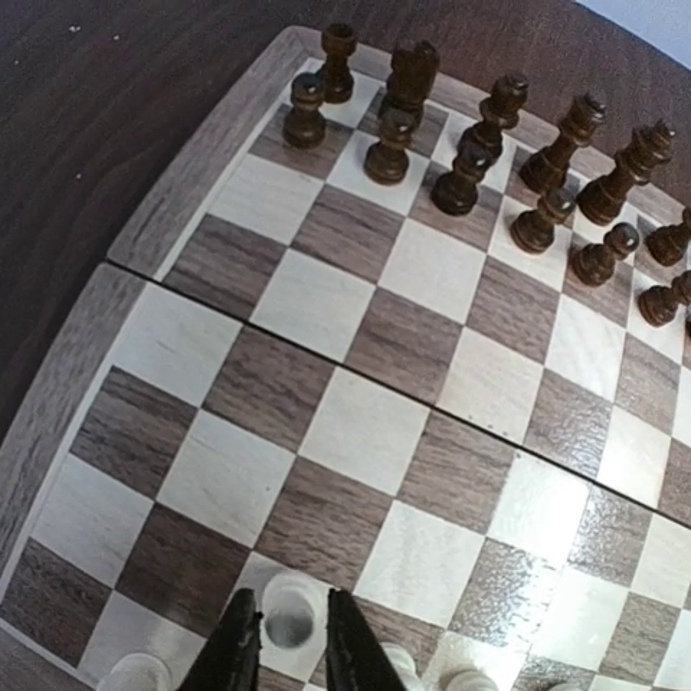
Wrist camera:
From the tips of the fingers, how far forward along the approach axis is the board @ 320,375? Tell me briefly.
=> I'd say 63mm.
Tell me the sideways distance I'd have to cover to line up with the board @ 320,375. Tell me briefly.
=> Around 7mm right.
What vertical jog, in the gripper's frame, puts the fingertips in line with the board @ 320,375? Tell me briefly.
=> Offset is 25mm up.
